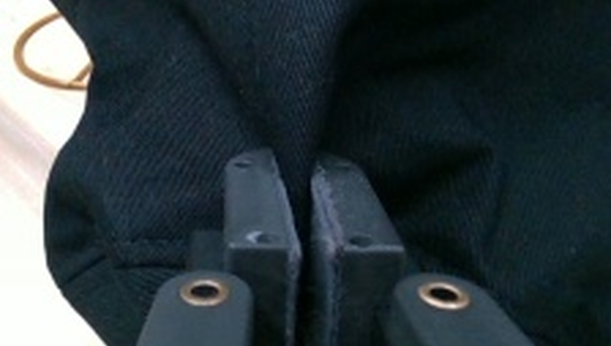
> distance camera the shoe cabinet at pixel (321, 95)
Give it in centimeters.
not in frame
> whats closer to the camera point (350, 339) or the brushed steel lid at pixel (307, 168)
no brushed steel lid in this image
> Need depth of point (184, 301) from the camera. Give it in centimeters.
6.5
> Does this frame include the black cloth? (Y/N)
Y
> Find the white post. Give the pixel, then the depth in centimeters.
no white post visible
